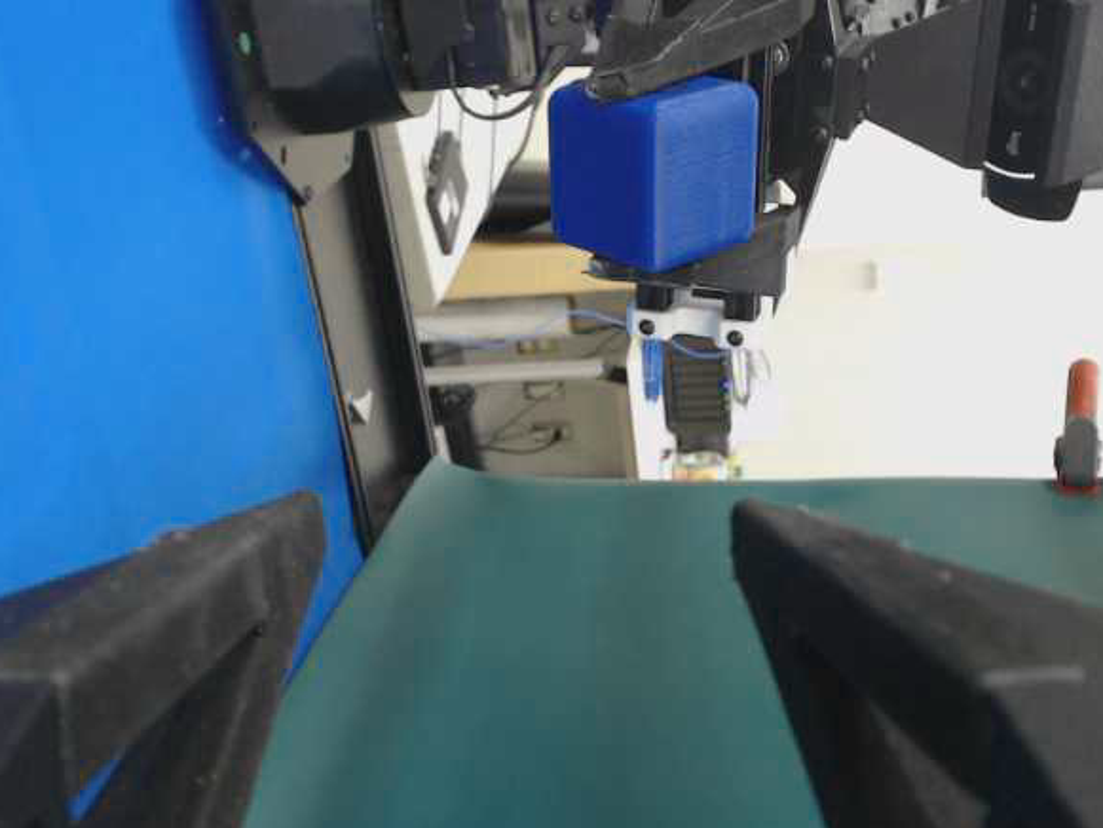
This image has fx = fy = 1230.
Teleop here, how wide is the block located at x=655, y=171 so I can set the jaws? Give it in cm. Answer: approx. 5.3 cm
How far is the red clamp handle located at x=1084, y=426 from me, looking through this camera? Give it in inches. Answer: approx. 37.2 in
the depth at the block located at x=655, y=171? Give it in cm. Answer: approx. 29.6 cm
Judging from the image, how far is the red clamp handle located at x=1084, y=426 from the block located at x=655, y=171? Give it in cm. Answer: approx. 75.3 cm
